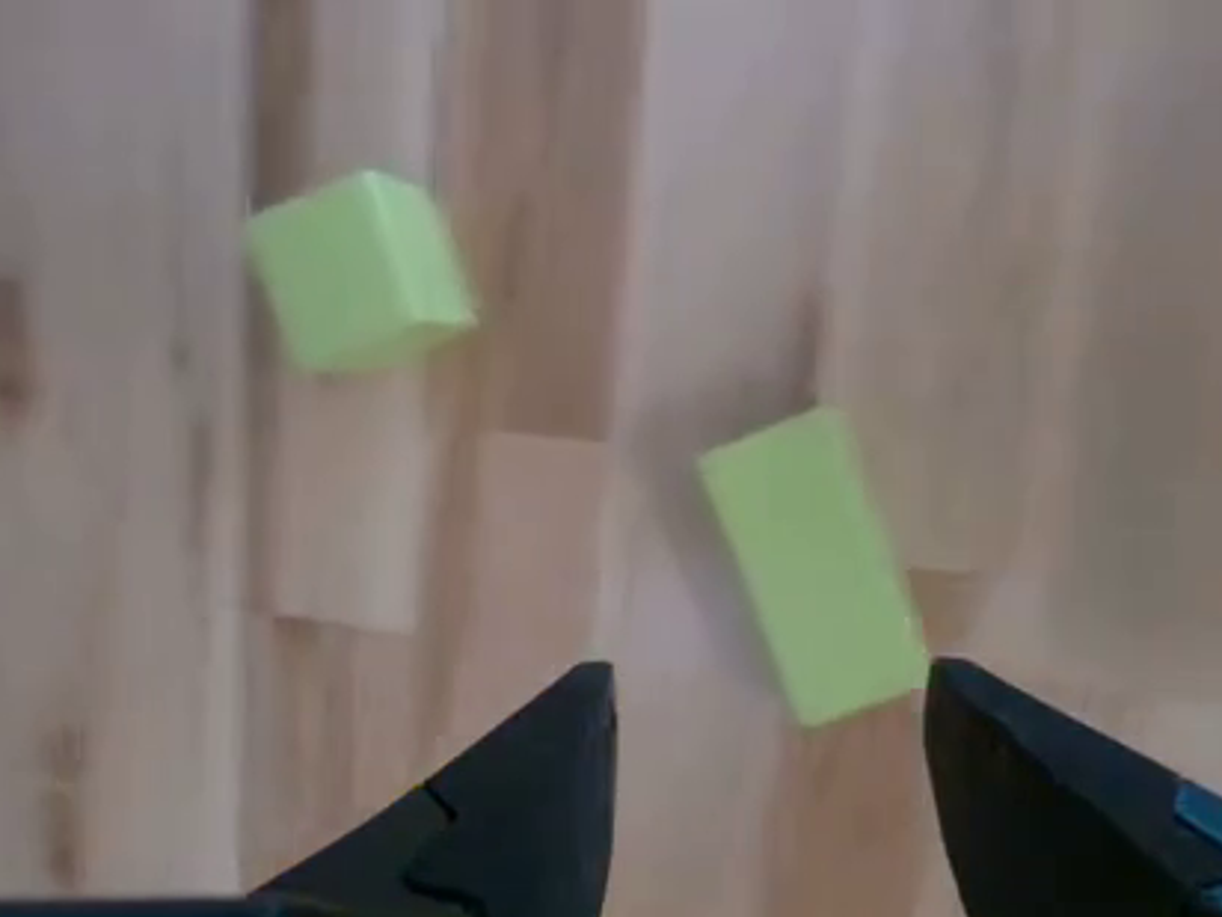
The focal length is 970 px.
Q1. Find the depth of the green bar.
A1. I'd estimate 19.5 cm.

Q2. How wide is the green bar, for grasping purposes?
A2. It's about 3.1 cm across.

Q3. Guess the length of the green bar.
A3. Maybe 6.1 cm.

